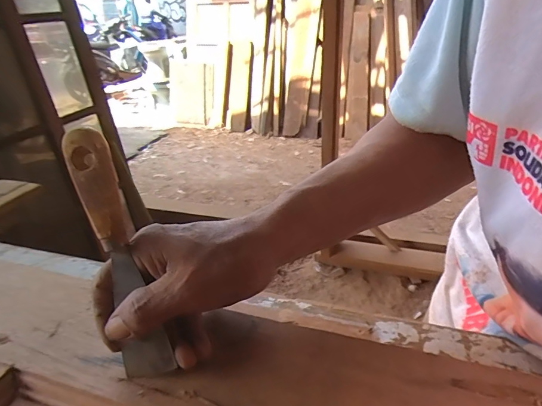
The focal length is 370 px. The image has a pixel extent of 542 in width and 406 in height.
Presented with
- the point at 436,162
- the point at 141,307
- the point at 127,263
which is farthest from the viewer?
the point at 436,162

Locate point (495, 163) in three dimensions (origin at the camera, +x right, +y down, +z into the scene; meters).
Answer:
(0.148, -0.026, 0.246)

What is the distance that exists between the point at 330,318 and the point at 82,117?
4.912ft

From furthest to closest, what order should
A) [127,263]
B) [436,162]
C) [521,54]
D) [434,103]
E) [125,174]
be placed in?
[125,174] → [436,162] → [434,103] → [127,263] → [521,54]

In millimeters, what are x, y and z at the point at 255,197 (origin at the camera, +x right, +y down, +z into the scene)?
(-95, -32, 2326)

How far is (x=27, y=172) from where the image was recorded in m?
1.30

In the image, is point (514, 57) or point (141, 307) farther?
point (141, 307)

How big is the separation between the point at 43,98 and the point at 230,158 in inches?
65.25

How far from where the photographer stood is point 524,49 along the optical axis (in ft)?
0.63

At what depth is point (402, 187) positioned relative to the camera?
0.32 m

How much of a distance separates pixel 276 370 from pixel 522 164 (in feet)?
0.67

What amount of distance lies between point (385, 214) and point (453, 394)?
0.473ft

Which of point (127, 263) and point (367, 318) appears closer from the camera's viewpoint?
point (127, 263)

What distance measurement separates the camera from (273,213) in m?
0.27

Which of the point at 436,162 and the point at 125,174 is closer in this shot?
the point at 436,162

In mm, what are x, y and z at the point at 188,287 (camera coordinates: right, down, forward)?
(-51, 53, 233)

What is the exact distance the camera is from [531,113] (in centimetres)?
20.5

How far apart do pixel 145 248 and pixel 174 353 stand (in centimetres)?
7.3

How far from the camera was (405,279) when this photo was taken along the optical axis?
1.55m

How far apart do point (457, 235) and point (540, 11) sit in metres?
0.29

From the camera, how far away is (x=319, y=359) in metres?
0.26

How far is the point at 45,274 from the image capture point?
0.36 m

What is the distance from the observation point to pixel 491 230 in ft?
0.91
